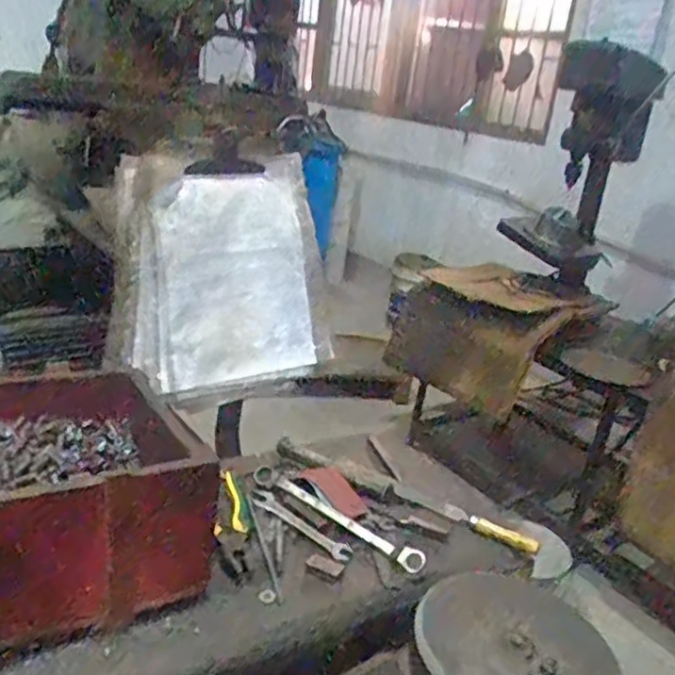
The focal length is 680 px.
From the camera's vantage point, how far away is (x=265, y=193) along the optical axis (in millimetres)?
1006

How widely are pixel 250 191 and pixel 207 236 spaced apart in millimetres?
91

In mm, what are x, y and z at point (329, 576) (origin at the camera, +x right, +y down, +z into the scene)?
(-9, 264, 753)

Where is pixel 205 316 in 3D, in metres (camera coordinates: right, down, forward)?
(-0.187, -0.030, 0.963)

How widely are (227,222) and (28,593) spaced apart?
1.827ft

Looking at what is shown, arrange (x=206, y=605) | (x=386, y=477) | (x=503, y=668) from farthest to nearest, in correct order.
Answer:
(x=386, y=477), (x=206, y=605), (x=503, y=668)

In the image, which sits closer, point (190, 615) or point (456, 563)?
point (190, 615)

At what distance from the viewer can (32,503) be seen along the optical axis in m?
0.67

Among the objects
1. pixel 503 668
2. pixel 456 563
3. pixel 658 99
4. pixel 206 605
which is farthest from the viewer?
pixel 456 563

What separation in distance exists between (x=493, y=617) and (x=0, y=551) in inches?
18.91

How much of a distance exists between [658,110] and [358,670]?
20.59 inches

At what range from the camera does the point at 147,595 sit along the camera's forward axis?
68.7 cm

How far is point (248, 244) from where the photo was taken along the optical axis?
1.01m

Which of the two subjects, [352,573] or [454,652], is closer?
[454,652]

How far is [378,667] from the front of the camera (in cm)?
62.7

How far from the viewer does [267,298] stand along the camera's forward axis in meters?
1.02

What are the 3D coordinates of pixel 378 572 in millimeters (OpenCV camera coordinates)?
(47, 267, 775)

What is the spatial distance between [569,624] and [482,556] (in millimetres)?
148

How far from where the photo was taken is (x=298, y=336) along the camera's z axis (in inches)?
39.95

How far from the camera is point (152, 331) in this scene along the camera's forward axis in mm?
891

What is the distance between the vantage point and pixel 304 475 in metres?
0.90

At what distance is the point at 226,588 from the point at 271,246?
50.6cm

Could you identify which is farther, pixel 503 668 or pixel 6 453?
pixel 6 453
